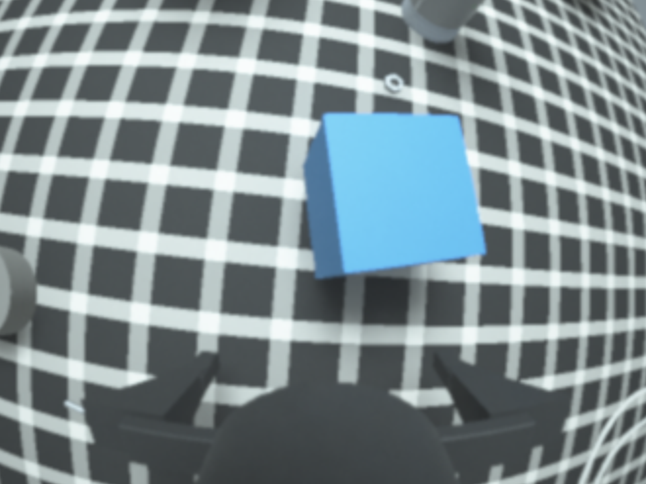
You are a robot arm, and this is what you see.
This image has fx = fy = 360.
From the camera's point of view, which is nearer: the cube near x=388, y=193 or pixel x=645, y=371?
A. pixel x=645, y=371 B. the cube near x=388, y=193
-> B
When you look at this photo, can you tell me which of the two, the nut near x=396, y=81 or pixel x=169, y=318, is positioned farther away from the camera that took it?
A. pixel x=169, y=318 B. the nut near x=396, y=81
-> B
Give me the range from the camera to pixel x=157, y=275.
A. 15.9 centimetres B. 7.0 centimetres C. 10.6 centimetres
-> A
